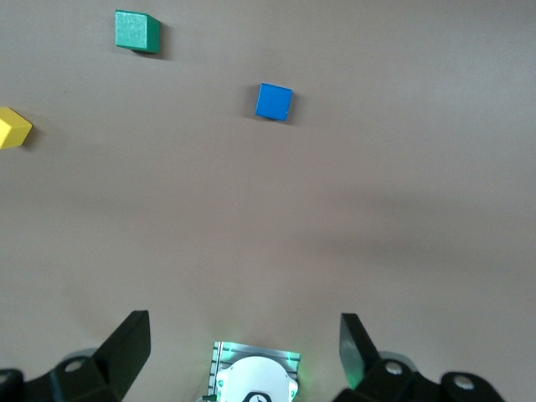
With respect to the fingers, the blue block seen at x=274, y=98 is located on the right.
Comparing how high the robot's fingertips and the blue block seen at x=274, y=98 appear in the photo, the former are lower.
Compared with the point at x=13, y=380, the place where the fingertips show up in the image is higher.
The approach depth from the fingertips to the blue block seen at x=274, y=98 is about 365 mm.
